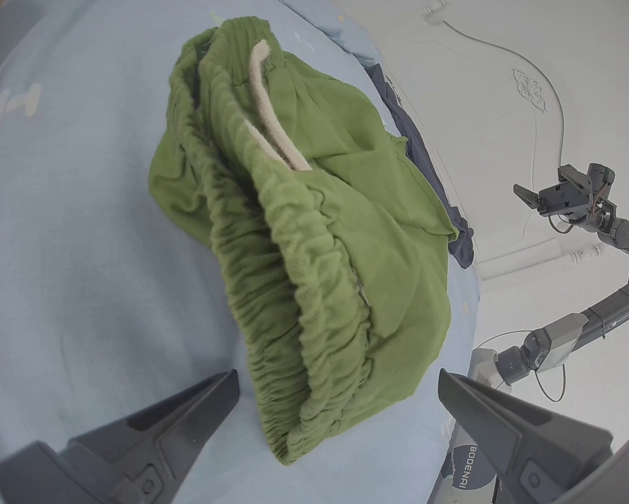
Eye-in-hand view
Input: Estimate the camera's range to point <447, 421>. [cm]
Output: It's about 20.1 centimeters away.
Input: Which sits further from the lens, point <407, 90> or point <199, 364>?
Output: Point <407, 90> sits farther back.
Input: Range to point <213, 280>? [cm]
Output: Depth: 9.6 centimeters.
